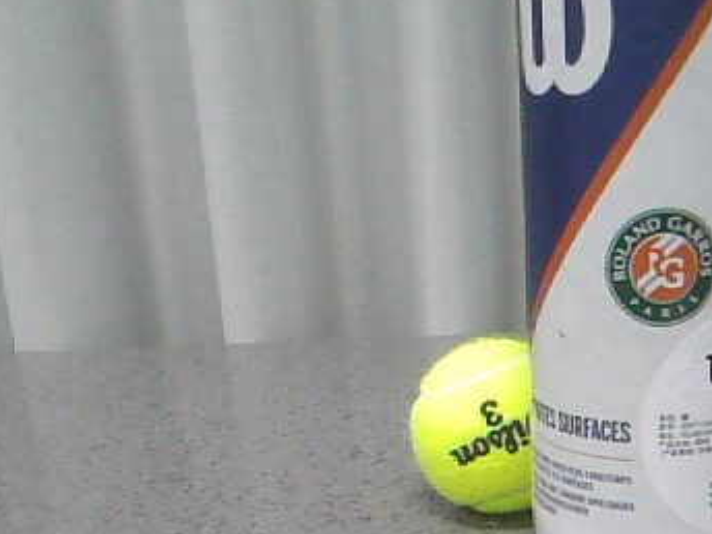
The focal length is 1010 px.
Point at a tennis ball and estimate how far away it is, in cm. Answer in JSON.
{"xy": [475, 425], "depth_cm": 36.9}
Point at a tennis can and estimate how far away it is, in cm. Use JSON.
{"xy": [665, 288], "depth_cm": 26.4}
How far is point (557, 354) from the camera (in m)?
0.284
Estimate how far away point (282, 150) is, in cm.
65.3
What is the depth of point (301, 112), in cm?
64.9
